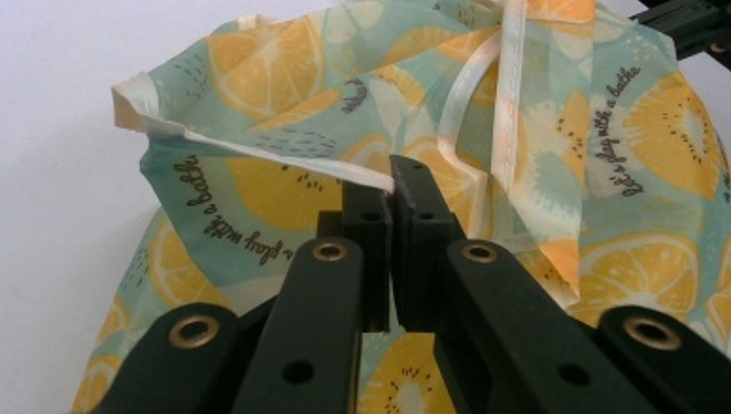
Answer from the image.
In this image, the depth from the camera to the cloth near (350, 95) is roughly 13 centimeters.
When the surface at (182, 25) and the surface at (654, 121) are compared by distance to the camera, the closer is the surface at (654, 121).
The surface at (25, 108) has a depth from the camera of 20 centimeters.
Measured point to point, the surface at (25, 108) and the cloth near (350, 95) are 18 centimeters apart.
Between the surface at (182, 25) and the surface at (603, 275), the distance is 27 centimeters.
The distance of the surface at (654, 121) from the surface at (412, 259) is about 12 centimeters.
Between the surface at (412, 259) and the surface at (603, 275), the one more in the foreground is the surface at (412, 259).
